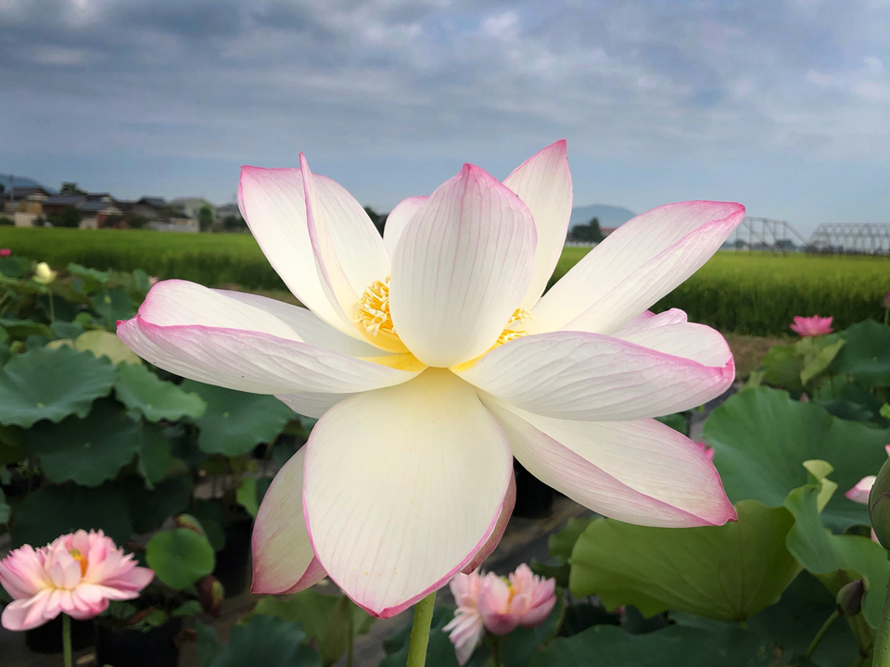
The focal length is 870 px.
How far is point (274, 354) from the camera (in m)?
0.295
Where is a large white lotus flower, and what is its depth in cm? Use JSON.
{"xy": [451, 369], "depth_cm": 34.6}
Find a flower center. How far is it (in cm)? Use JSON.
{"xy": [387, 333], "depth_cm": 37.1}
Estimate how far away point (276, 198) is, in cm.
39.5
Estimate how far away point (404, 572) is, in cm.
28.0
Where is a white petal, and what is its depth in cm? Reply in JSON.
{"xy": [240, 345], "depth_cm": 29.2}
